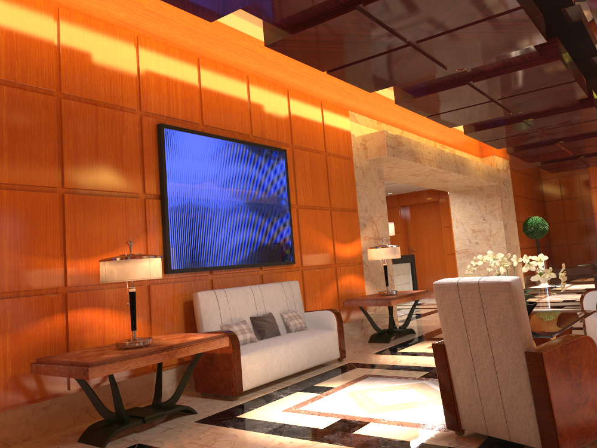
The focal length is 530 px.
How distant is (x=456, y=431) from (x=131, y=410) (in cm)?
240

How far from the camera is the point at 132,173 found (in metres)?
4.84

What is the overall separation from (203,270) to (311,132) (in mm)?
2861

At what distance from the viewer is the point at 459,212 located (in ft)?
45.8

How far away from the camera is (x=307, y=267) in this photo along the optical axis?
6917mm

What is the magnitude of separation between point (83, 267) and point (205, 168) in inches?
66.5

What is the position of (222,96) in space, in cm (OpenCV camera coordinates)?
(-85, -144, 594)

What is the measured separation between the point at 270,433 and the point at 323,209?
4.13m

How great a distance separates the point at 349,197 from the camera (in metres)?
7.95

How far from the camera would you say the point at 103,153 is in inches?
182

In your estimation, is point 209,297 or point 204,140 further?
point 204,140

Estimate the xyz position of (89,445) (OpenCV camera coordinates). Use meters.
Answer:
(-1.44, 1.52, 3.69)

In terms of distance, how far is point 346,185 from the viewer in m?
7.92

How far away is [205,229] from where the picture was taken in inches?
214

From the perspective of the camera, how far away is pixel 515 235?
14131mm

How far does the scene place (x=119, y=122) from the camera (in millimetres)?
4787

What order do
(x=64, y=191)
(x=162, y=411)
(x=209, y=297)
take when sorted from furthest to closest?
(x=209, y=297) → (x=64, y=191) → (x=162, y=411)

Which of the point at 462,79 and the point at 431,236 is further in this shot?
the point at 431,236

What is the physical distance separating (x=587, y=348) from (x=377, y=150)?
5.91 metres

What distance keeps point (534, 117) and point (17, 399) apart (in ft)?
28.3

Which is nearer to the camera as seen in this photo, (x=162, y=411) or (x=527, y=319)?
(x=527, y=319)

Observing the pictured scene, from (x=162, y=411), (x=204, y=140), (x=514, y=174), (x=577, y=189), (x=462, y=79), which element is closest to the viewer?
(x=162, y=411)

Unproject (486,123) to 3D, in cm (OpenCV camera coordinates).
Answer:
(342, -181, 953)
